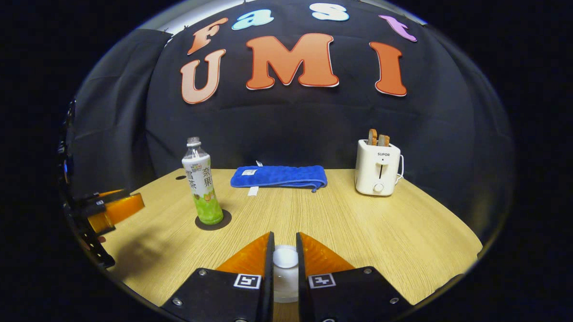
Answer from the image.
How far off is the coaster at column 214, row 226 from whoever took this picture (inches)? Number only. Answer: 11.5
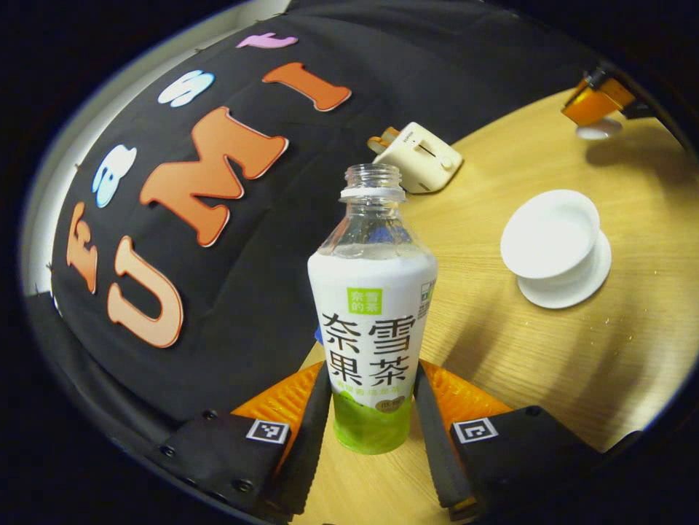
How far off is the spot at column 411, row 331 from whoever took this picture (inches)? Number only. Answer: 4.1
